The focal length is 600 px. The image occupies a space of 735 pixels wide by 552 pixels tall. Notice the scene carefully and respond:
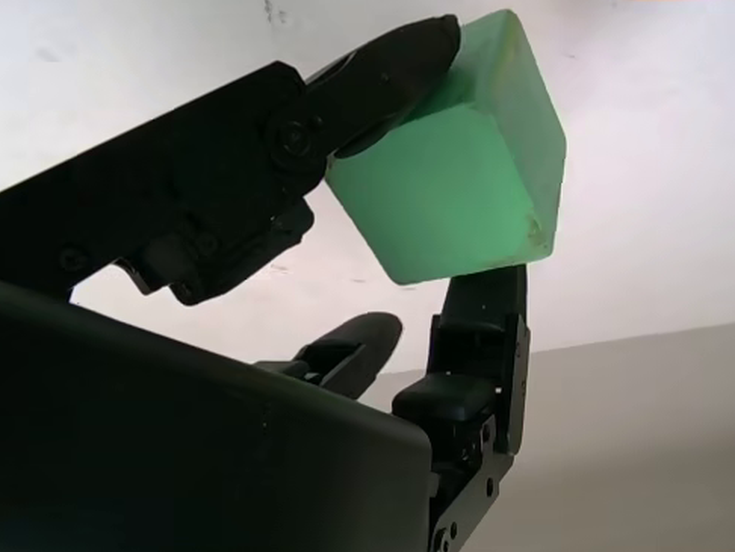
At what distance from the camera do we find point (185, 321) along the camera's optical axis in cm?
52.6

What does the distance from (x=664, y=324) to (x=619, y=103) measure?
15.73 inches

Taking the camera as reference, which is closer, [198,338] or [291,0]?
[291,0]

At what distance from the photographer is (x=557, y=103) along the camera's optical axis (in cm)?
35.8

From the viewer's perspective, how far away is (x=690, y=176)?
1.448 feet

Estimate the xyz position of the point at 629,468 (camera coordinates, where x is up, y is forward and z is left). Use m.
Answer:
(-0.245, 0.746, -0.335)

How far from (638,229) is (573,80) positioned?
199 millimetres

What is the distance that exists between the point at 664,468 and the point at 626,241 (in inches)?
16.35

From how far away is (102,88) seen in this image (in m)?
0.308

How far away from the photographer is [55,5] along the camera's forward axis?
0.879ft

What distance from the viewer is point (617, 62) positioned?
1.105 feet

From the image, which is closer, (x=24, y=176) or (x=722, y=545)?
(x=24, y=176)

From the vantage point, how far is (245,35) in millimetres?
292

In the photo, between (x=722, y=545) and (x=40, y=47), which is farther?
(x=722, y=545)

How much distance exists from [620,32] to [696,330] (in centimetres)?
50.1

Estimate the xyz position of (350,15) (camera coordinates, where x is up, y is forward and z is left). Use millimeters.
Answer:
(127, 291, 8)

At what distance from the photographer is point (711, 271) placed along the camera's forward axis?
0.580 m

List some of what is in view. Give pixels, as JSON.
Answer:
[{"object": "green block", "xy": [454, 180]}]
